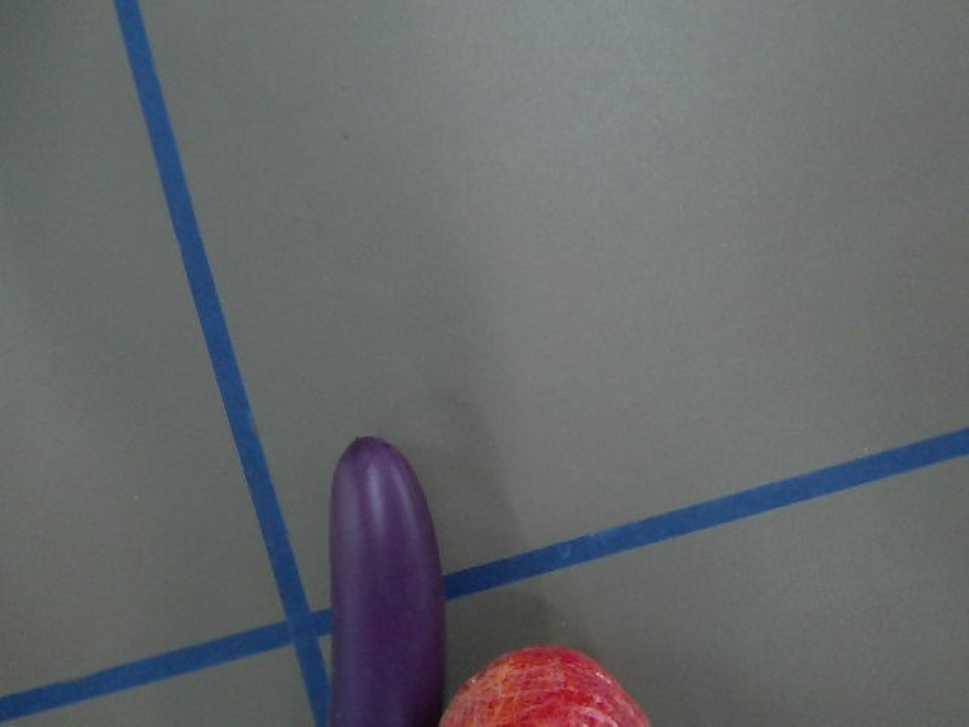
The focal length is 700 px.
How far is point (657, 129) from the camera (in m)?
0.279
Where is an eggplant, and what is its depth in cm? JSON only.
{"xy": [385, 559], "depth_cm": 24.4}
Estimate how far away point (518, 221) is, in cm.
28.0
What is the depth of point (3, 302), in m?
0.289
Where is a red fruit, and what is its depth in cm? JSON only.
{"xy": [539, 685], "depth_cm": 22.1}
